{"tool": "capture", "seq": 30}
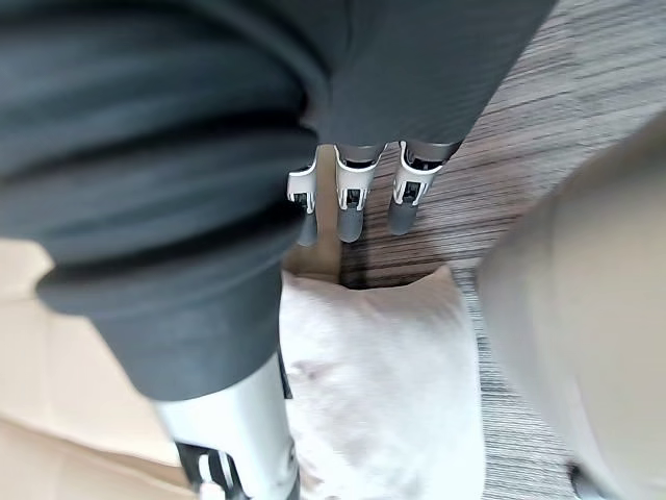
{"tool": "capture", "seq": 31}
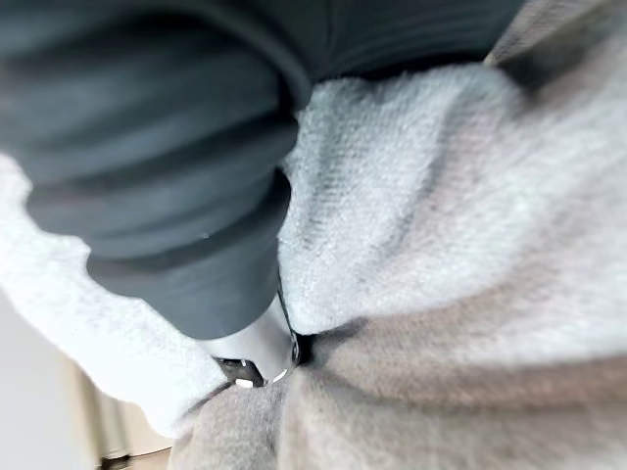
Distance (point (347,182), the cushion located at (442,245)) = 0.03 m
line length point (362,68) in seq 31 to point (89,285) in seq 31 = 0.08 m
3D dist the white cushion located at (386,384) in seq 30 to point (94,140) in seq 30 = 0.35 m
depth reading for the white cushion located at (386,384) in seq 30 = 0.34 m
